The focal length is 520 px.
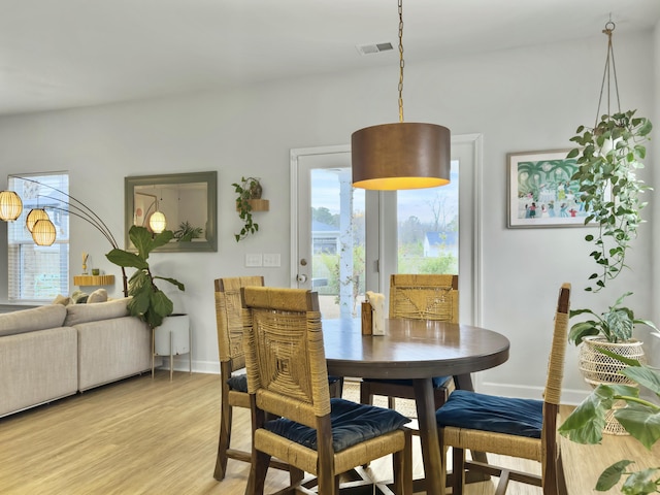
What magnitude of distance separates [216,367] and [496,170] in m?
3.11

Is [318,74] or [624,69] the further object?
[318,74]

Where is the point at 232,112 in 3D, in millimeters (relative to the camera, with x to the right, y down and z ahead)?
(-935, -1291, 4949)

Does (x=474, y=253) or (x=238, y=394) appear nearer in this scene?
(x=238, y=394)

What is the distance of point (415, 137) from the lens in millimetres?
2279

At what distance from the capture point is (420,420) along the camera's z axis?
205 cm

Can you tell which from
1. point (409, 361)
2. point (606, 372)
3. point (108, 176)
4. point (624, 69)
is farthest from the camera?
point (108, 176)

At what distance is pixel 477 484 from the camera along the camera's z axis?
2.57 m

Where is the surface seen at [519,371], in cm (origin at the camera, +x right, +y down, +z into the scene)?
(149, 98, 405)

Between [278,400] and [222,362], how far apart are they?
842mm

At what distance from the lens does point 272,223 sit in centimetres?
480

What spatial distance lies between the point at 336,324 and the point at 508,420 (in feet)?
3.55

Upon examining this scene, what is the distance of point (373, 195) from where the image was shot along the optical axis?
4418 millimetres

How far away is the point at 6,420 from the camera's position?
356 cm

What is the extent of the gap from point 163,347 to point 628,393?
438 cm

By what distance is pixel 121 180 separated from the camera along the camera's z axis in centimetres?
542

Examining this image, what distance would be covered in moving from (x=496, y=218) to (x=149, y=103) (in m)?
3.61

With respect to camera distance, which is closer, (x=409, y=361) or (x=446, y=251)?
(x=409, y=361)

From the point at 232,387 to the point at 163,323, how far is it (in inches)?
93.7

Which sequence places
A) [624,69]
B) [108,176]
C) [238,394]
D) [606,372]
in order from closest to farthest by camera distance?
[238,394] → [606,372] → [624,69] → [108,176]

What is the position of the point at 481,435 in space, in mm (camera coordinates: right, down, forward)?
(571, 712, 1951)

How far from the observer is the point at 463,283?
4.20m

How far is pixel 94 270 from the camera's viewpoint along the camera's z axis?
541 centimetres
